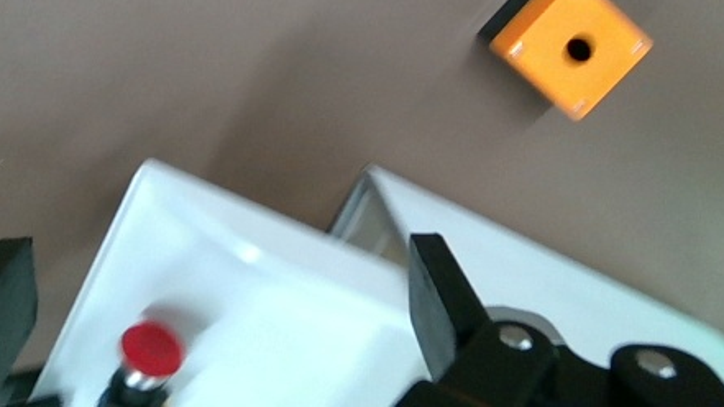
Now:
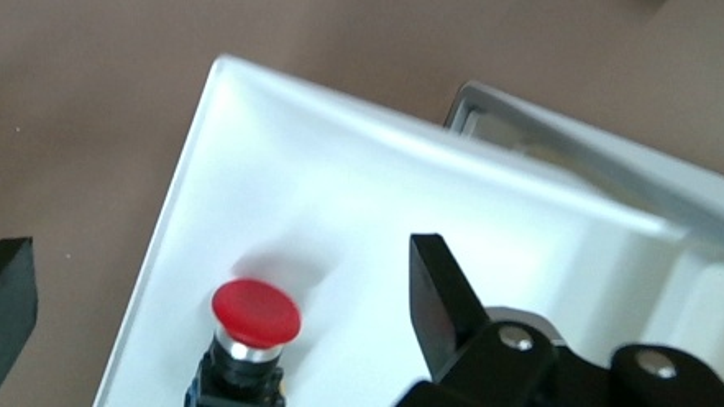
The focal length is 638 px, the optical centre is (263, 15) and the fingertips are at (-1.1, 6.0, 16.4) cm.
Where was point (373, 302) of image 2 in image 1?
[240, 351]
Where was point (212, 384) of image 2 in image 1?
[112, 399]
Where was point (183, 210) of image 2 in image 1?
[106, 272]
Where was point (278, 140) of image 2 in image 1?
[183, 229]
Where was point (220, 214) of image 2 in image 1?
[134, 276]
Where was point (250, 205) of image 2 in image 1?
[158, 271]
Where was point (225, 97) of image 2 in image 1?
[145, 199]
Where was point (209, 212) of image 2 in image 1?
[125, 274]
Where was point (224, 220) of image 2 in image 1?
[136, 282]
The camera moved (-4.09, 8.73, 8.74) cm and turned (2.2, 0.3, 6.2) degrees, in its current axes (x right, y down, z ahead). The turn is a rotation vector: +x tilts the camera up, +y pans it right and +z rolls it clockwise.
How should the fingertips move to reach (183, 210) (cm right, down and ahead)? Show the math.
In image 1: (106, 272)
Lens distortion: small
Without the rotation = (106, 272) rotated by (-2.2, -0.3, -6.2) degrees = (130, 317)
Parallax in y = 317 - 210 = 107 px
Pixels from centre = 317 - 15 = 302 px
Depth = (focal length * move down - pixels from centre * move ahead) / parallax = (638 * 8.73 - 302 * 8.74) / 107 = (5569.74 - 2639.48) / 107 = 2930.26 / 107 = 27.4 cm
Right of the camera = (x - centre x) * depth / focal length = (183 - 263) * 27.4 / 638 = -3.4 cm
Down from the camera = (y - centre y) * depth / focal length = (210 - 15) * 27.4 / 638 = 8.4 cm
Offset = (right, down, depth) - fingertips = (-3.4, 8.4, 27.4) - (-1.1, 6.0, 16.4) = (-2.3, 2.4, 11.0) cm
Is that point where the fingertips would close? no
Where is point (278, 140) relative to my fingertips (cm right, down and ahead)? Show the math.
In image 1: (183, 229)
Lens distortion: small
Without the rotation = (183, 229) rotated by (-2.2, -0.3, -6.2) degrees = (204, 264)
Parallax in y = 264 - 140 = 124 px
Pixels from centre = 264 - 15 = 249 px
Depth = (focal length * move down - pixels from centre * move ahead) / parallax = (638 * 8.73 - 249 * 8.74) / 124 = (5569.74 - 2176.26) / 124 = 3393.48 / 124 = 27.4 cm
Right of the camera = (x - centre x) * depth / focal length = (278 - 263) * 27.4 / 638 = 0.6 cm
Down from the camera = (y - centre y) * depth / focal length = (140 - 15) * 27.4 / 638 = 5.4 cm
Offset = (right, down, depth) - fingertips = (0.6, 5.4, 27.4) - (-1.1, 6.0, 16.4) = (1.7, -0.6, 11.0) cm
Is that point where the fingertips would close? no
